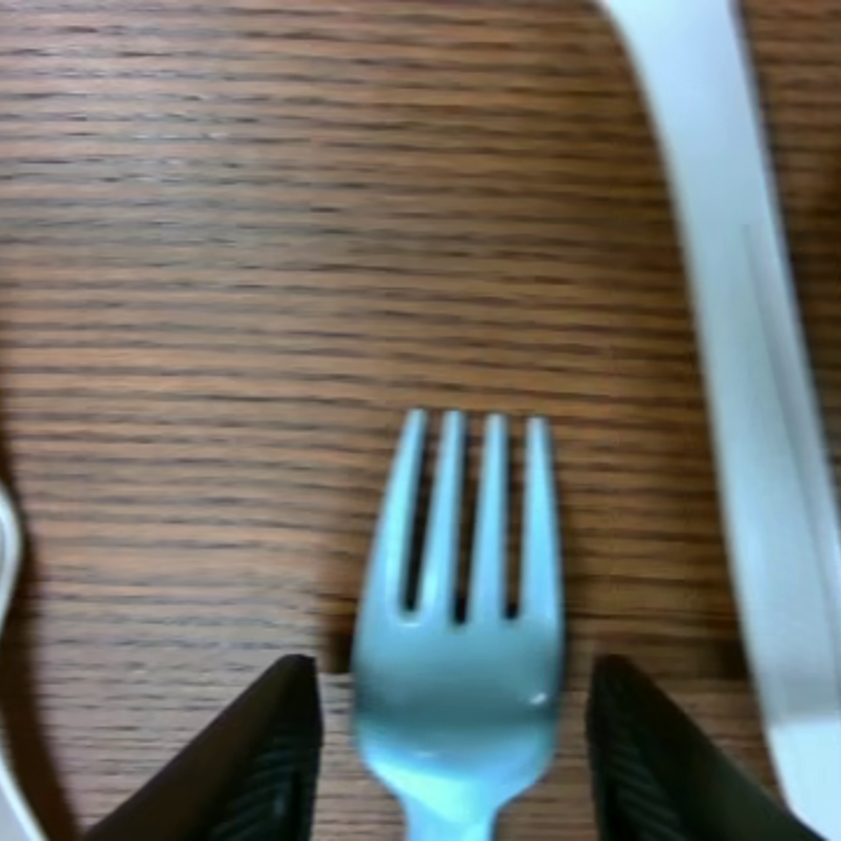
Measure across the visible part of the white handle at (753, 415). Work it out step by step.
Real span: about 1.1 cm
Opposite edges: (713, 425), (815, 402)
Span in pixels = sqrt((815 - 713)^2 + (425 - 402)^2) = 105 px
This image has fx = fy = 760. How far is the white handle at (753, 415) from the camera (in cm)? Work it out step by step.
Distance = focal length * real span / span in pixels = 760 * 1.1 / 105 = 8.0 cm
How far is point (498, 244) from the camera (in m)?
0.09
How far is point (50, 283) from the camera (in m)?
0.09
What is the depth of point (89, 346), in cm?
9.3
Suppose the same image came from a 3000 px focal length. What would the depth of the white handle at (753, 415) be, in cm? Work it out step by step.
Distance = focal length * real span / span in pixels = 3000 * 1.1 / 105 = 31.4 cm
